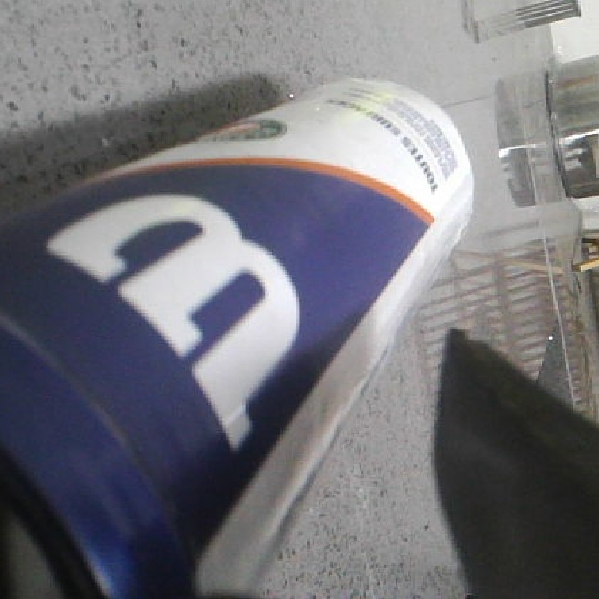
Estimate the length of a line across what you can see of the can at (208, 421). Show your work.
Actual size ≈ 6.6 cm
Opposite edges: (114, 171), (262, 563)
Size in the image = √((262 - 114)² + (563 - 171)²) = 419 px
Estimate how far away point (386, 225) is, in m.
0.14
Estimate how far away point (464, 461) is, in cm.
10.1
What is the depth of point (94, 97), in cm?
18.4
